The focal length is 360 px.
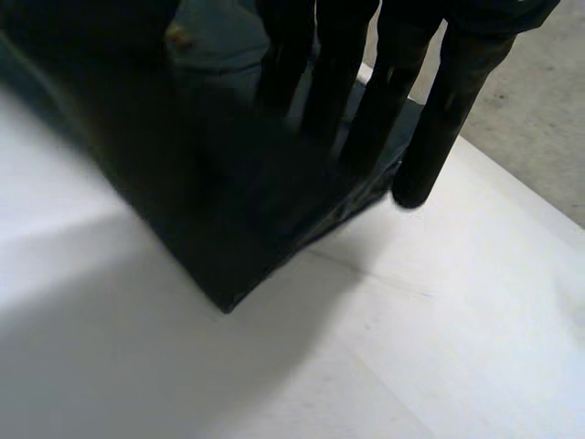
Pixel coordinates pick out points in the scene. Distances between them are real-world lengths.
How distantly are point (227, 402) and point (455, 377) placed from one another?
0.10m

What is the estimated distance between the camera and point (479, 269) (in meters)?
0.24

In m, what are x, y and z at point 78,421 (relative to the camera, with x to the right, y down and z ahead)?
(-0.054, 0.052, 0.090)

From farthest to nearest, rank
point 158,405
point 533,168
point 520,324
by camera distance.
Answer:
1. point 533,168
2. point 520,324
3. point 158,405

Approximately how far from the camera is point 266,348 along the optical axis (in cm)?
12.4

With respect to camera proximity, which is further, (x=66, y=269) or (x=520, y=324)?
(x=520, y=324)

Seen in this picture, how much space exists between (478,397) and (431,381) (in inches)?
0.98

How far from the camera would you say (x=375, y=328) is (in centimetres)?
15.4

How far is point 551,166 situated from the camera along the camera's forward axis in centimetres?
53.1

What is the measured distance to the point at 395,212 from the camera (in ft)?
0.80

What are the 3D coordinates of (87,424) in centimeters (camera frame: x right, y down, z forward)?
(-5.1, 5.3, 9.1)

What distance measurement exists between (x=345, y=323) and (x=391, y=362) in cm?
2.4

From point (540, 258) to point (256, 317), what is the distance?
12.23 inches

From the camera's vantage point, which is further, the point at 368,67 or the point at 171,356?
the point at 368,67

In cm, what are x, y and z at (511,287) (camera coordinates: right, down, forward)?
(15.4, 4.9, 24.8)

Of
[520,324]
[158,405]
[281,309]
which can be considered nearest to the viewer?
[158,405]

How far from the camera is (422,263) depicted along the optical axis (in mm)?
213

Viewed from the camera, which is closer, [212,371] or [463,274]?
[212,371]

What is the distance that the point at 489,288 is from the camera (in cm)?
23.0

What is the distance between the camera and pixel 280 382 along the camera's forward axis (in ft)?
0.39

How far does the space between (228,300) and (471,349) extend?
0.12m

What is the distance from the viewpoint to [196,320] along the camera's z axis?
121 millimetres

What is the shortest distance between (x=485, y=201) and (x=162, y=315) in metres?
0.35
